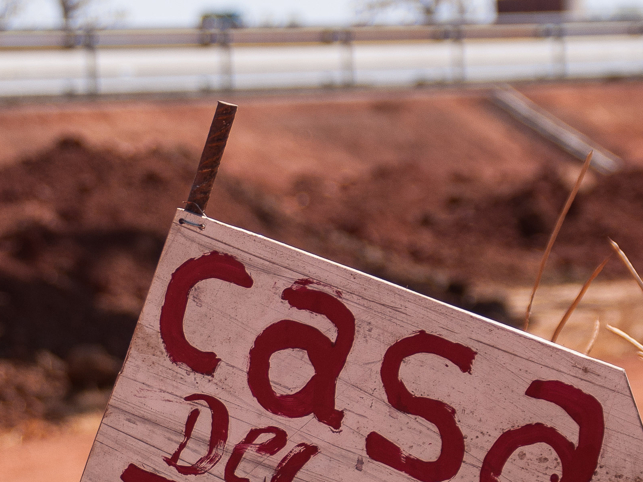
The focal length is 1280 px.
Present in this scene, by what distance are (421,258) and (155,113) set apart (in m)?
6.04

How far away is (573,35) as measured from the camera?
30.4m

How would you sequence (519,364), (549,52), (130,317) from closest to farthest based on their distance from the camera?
(519,364) → (130,317) → (549,52)

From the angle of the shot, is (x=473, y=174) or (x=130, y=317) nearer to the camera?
(x=130, y=317)

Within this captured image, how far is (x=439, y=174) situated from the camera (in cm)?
2270

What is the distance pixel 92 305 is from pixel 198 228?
1073 cm

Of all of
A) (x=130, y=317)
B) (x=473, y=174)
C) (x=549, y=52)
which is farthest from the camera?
(x=549, y=52)

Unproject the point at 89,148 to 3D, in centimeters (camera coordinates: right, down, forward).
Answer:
(-312, -125, 1699)

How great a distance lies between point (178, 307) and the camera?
2440 millimetres

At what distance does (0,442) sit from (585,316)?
7.02 m

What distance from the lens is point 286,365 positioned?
2398 millimetres

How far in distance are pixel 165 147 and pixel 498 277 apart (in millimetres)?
5271

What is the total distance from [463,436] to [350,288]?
0.34m

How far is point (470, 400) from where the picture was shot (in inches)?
92.2

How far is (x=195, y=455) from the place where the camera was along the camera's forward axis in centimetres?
239

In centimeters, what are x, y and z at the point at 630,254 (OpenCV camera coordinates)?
(422, 18, 1794)

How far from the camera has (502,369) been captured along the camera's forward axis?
2.33 metres

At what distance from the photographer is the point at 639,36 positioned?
31.7m

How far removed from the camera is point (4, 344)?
39.3 feet

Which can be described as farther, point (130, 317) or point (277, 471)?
point (130, 317)

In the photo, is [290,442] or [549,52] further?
[549,52]

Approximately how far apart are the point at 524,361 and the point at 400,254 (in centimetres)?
1569

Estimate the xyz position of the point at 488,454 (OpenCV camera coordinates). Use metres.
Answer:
(0.30, 0.39, 2.33)
